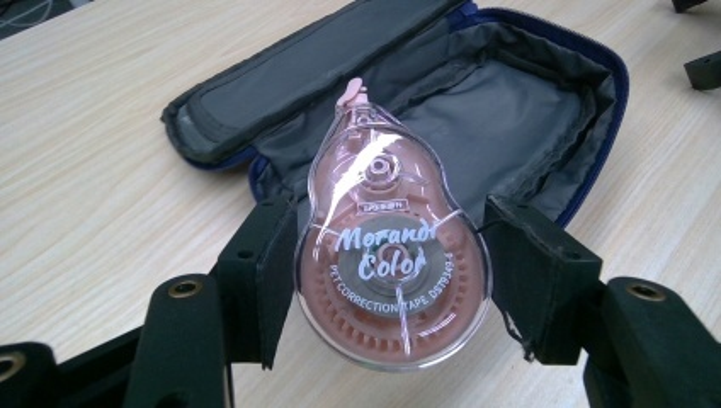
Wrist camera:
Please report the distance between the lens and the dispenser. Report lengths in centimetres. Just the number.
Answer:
7.8
